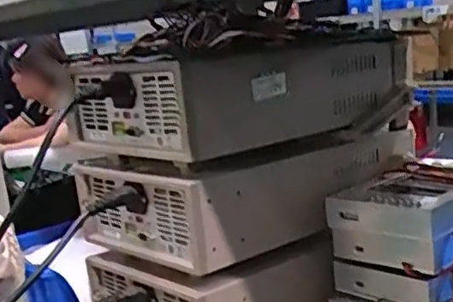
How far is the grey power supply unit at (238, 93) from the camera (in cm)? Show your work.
Edges: (70, 117), (404, 82)
True size ≈ 36.4 cm
Size in the image = √((404 - 70)² + (117 - 82)²) = 336 px
Focal length ≈ 660 px
Depth = focal length × true size / size in the image = 660 × 36.4 / 336 = 71.5 cm
